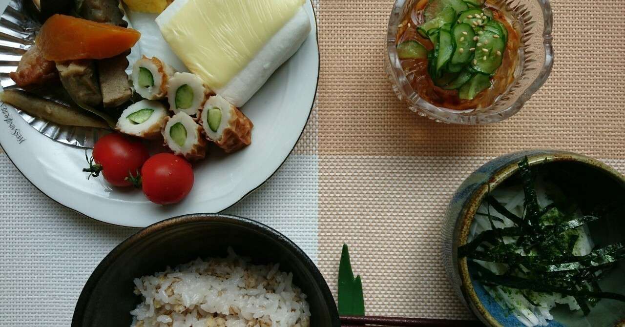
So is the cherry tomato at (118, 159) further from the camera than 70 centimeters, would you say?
no

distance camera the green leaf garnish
about 33.9 centimeters

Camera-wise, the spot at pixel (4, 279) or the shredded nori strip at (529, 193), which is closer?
the shredded nori strip at (529, 193)

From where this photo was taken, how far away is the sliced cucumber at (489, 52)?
about 31.3 centimeters

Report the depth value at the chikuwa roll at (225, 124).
about 31.8 centimeters

